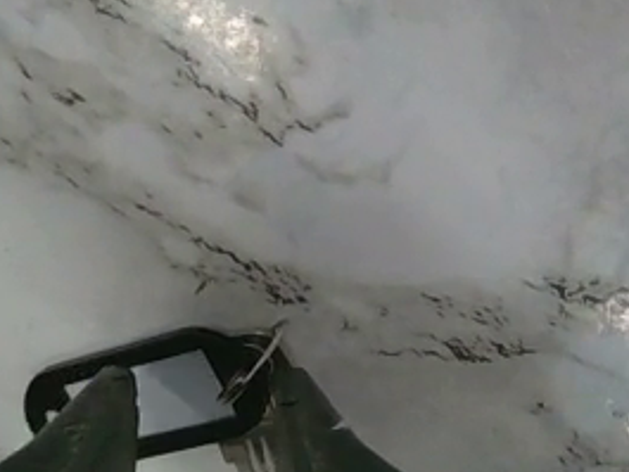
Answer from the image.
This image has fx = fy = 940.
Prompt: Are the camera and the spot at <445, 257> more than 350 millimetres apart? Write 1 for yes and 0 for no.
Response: 0

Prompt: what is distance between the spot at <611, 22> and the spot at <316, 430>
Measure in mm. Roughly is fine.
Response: 66 millimetres

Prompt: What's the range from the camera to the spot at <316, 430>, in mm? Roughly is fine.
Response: 111 millimetres

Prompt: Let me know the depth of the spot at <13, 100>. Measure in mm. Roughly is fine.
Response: 146 millimetres

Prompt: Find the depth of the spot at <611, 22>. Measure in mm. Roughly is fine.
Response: 126 millimetres

